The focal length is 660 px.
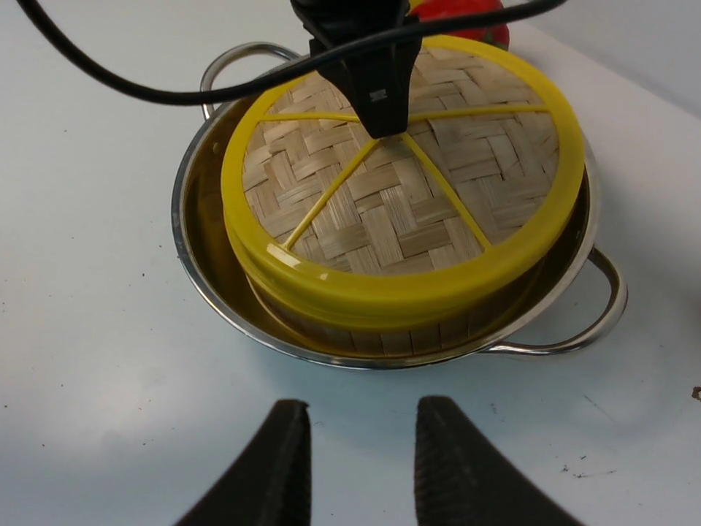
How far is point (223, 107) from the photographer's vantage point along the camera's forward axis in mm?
503

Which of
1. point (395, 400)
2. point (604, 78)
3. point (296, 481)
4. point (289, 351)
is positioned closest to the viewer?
point (296, 481)

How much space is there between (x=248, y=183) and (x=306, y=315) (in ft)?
0.299

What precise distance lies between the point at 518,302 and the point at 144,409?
0.844ft

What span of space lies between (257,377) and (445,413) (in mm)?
359

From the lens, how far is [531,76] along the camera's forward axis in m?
0.444

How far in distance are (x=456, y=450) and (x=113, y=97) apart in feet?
2.043

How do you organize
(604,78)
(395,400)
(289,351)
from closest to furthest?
(289,351), (395,400), (604,78)

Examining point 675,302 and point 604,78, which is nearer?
point 675,302

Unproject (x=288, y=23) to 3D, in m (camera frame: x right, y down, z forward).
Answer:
(-0.064, -0.245, 0.682)

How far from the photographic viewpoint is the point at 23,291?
0.512 m

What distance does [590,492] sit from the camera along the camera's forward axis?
1.291 feet

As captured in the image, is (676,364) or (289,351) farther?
(676,364)

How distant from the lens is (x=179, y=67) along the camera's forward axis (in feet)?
2.149

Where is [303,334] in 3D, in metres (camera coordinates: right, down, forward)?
(-0.030, 0.046, 0.426)

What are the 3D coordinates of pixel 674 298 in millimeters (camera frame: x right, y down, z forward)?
(224, 25, 465)

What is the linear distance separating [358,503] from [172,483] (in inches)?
4.66

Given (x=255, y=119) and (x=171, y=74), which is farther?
(x=171, y=74)

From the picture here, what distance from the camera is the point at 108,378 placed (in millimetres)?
463

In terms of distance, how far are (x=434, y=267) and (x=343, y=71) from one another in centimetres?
11.6

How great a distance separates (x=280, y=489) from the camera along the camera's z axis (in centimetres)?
8.4

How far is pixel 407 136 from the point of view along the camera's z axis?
0.410 m

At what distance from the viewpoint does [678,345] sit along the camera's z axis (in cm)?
44.3
